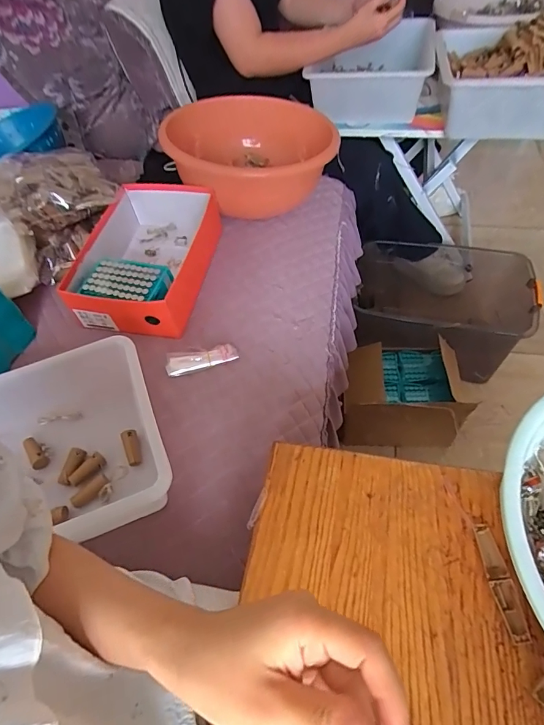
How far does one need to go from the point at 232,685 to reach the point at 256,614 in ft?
0.10

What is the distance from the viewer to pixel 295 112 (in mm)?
948

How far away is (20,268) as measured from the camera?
0.73m

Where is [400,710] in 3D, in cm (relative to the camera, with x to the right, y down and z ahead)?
(5.4, 14.5, 17.5)

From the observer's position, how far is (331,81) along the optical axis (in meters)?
0.93

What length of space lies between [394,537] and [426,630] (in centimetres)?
8.2

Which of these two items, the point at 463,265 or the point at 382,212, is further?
the point at 463,265

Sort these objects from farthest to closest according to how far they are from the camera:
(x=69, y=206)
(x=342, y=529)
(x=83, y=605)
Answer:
(x=69, y=206), (x=342, y=529), (x=83, y=605)

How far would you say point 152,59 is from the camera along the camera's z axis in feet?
3.39

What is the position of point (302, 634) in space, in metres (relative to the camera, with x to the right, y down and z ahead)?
(0.014, 0.128, 0.198)

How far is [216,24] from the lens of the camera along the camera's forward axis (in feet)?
2.77

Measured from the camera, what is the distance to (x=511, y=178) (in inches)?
69.21

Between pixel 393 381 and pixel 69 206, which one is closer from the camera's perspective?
pixel 69 206

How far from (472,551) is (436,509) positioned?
4.9 cm

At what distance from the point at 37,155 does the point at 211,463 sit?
0.69 metres

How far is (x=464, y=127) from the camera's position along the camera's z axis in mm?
880

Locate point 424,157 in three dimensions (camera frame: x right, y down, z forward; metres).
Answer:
(0.470, -0.634, 1.299)

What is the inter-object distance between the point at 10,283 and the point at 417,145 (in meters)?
1.22

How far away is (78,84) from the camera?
1023 mm

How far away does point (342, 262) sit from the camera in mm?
875

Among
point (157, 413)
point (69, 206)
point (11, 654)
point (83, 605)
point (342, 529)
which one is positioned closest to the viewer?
point (11, 654)

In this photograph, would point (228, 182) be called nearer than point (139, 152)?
Yes

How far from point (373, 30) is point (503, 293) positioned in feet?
2.40
